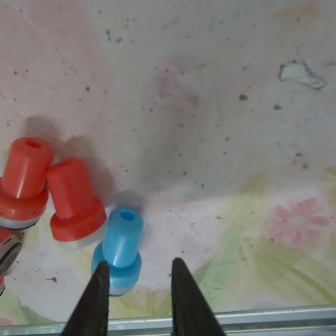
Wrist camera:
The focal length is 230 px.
Guess how far the blue stamp at pixel column 120, row 243 is from the lens. Report lengths in inches. Tell me briefly.

Approximately 4 inches.

